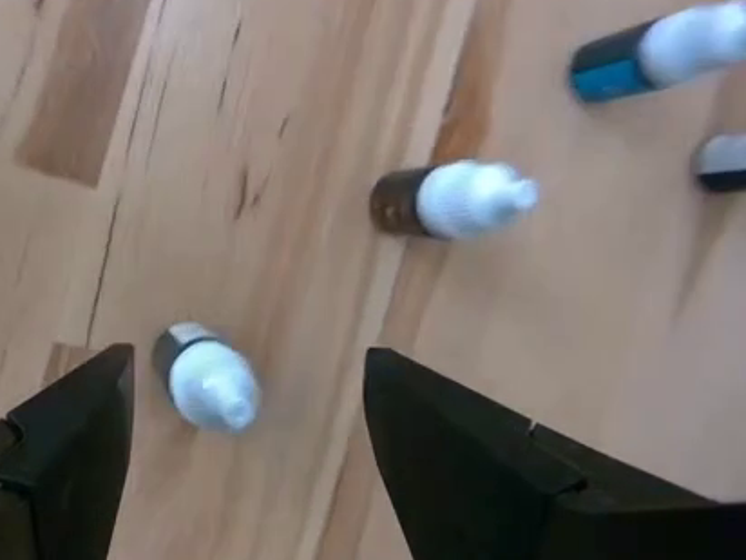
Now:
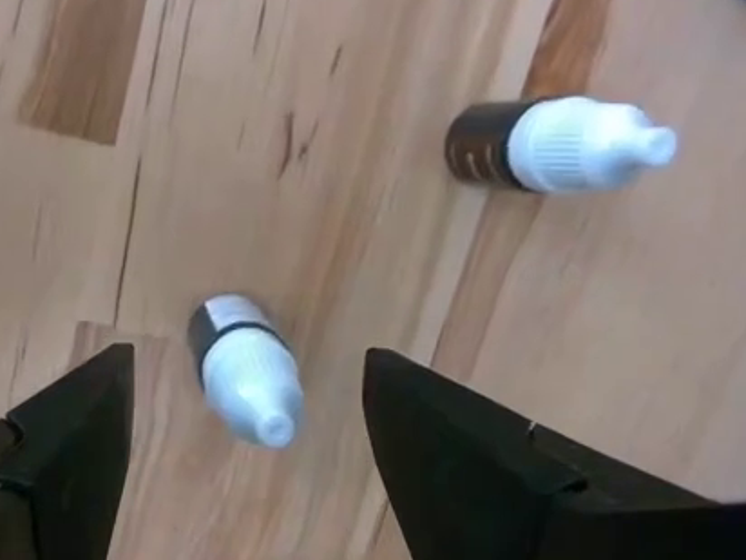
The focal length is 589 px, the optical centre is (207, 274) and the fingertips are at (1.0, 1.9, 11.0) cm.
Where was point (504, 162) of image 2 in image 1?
[415, 212]
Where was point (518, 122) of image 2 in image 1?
[425, 180]
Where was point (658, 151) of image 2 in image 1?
[525, 197]
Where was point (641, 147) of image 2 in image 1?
[514, 195]
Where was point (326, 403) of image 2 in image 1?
[272, 424]
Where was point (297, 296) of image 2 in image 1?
[249, 325]
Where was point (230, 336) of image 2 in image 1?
[197, 344]
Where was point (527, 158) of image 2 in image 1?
[433, 208]
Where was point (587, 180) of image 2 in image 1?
[479, 222]
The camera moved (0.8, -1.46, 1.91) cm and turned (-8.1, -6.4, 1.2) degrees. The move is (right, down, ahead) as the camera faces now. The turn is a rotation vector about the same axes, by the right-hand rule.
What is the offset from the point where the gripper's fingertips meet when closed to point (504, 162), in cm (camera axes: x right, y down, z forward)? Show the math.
Match in image 1: (415, 212)
Lens distortion: small
With the camera's turn undone = (415, 212) rotated by (8.1, 6.4, -1.2) degrees = (497, 115)
Parallax in y = 115 - 162 = -47 px
Pixels from centre = 115 - 274 = -159 px
Depth = (focal length * move down - pixels from centre * move ahead) / parallax = (589 * (-1.46) - (-159) * 1.91) / (-47) = (-859.94 - (-303.69)) / (-47) = -556.25 / (-47) = 11.8 cm
Right of the camera = (x - centre x) * depth / focal length = (504 - 207) * 11.8 / 589 = 6.0 cm
Down from the camera = (y - centre y) * depth / focal length = (162 - 274) * 11.8 / 589 = -2.2 cm
Offset = (right, down, depth) - fingertips = (6.0, -2.2, 11.8) - (1.0, 1.9, 11.0) = (5.0, -4.1, 0.8) cm
Between the fingers? no
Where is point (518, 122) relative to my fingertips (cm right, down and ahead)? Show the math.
Match in image 1: (425, 180)
Lens distortion: small
With the camera's turn undone = (425, 180) rotated by (8.1, 6.4, -1.2) degrees = (510, 79)
Parallax in y = 79 - 122 = -43 px
Pixels from centre = 79 - 274 = -195 px
Depth = (focal length * move down - pixels from centre * move ahead) / parallax = (589 * (-1.46) - (-195) * 1.91) / (-43) = (-859.94 - (-372.45)) / (-43) = -487.49 / (-43) = 11.3 cm
Right of the camera = (x - centre x) * depth / focal length = (518 - 207) * 11.3 / 589 = 6.0 cm
Down from the camera = (y - centre y) * depth / focal length = (122 - 274) * 11.3 / 589 = -2.9 cm
Offset = (right, down, depth) - fingertips = (6.0, -2.9, 11.3) - (1.0, 1.9, 11.0) = (5.0, -4.8, 0.3) cm
Between the fingers? no
